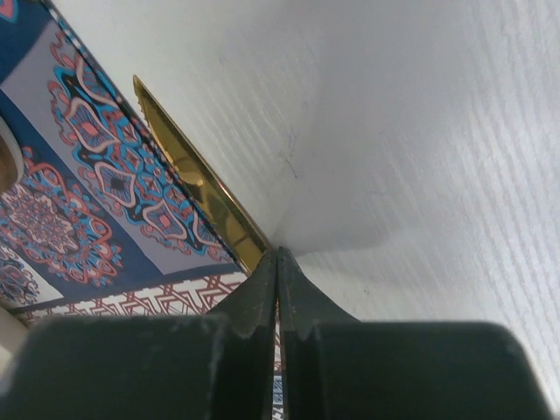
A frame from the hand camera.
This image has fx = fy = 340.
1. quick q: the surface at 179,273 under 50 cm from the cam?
yep
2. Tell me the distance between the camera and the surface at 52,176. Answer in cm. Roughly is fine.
17 cm
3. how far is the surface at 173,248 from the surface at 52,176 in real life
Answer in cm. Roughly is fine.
7 cm
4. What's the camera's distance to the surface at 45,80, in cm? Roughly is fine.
13 cm
